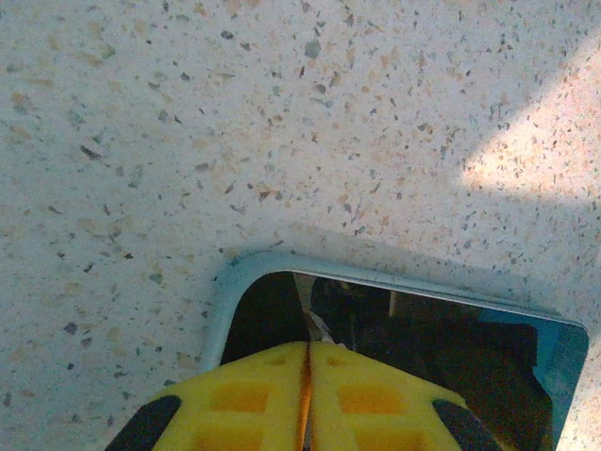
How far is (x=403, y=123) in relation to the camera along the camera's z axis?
0.362 ft

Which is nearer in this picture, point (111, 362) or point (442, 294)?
point (111, 362)

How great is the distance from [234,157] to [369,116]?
0.136ft

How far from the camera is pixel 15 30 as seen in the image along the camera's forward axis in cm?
6.7

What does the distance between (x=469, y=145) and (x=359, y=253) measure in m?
0.055

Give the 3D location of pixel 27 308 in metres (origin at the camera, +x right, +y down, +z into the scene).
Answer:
(-0.056, 0.017, 0.074)

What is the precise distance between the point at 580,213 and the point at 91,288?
0.190 m

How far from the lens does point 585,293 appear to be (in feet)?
0.571

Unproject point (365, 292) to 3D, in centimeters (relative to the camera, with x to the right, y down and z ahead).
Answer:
(1.8, 1.9, 10.3)

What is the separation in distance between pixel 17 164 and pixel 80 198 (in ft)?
0.040

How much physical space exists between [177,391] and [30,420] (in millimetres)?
39

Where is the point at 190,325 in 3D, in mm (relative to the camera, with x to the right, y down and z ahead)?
(-27, 24, 90)

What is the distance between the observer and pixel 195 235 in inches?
3.44

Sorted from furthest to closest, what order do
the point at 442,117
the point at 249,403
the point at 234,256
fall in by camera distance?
1. the point at 442,117
2. the point at 234,256
3. the point at 249,403

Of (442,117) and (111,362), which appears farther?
(442,117)

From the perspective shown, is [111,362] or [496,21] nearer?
[111,362]

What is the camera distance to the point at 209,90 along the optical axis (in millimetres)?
84

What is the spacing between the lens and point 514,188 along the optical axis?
0.455 feet

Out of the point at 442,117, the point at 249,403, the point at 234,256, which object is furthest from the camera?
the point at 442,117

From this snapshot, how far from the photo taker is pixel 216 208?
8.9 centimetres

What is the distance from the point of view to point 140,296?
0.083 m

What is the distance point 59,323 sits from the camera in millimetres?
77

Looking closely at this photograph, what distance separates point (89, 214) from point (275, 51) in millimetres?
57
